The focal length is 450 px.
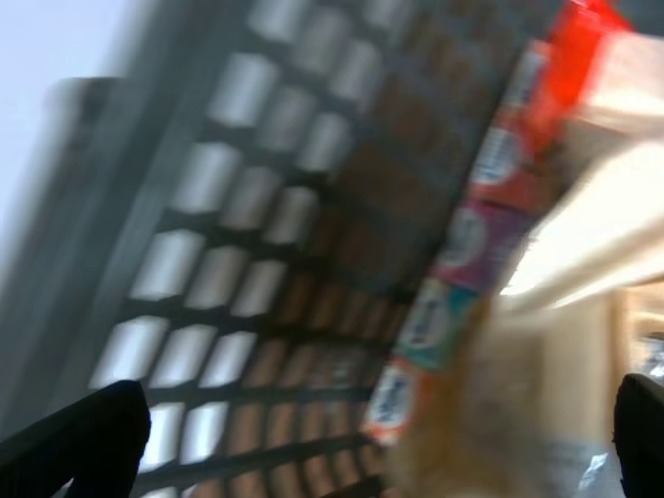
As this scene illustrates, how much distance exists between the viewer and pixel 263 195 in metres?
0.198

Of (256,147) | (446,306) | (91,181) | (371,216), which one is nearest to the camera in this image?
(91,181)

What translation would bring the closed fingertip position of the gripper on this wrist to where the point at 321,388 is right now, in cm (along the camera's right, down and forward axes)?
(-1.1, 4.6, 16.3)

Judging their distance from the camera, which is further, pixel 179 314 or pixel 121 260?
pixel 179 314

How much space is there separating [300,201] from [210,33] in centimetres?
7.8

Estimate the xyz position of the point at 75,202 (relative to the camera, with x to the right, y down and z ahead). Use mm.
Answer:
(-87, -16, 158)

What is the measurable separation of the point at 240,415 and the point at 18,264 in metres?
0.119

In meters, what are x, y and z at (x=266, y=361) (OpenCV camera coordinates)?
(-0.033, 0.057, 0.228)

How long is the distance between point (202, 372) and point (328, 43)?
0.156 meters

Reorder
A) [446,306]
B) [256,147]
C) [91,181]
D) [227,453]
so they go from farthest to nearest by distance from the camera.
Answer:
[446,306], [227,453], [256,147], [91,181]

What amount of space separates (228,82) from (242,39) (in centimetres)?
1.7

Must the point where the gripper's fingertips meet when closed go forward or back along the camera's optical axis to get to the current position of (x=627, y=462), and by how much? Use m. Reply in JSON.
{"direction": "back", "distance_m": 0.029}

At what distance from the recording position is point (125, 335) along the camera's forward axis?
179 mm

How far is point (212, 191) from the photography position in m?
0.182

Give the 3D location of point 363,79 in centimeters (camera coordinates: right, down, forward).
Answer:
(1.5, -8.1, 21.3)

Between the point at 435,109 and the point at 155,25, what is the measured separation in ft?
0.498

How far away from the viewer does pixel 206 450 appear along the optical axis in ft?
0.693

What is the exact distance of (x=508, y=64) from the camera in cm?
28.0

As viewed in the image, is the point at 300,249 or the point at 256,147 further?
the point at 300,249

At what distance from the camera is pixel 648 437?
2.43 inches

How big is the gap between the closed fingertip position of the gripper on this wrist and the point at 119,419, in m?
0.045

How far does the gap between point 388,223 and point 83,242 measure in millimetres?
152

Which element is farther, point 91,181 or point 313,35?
point 313,35

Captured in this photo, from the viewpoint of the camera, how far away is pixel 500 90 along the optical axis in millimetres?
282

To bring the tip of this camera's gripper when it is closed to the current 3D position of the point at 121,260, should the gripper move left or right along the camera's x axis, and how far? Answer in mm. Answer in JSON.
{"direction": "left", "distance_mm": 83}

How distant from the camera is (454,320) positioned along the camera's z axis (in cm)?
26.1

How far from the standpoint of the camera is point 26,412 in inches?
6.57
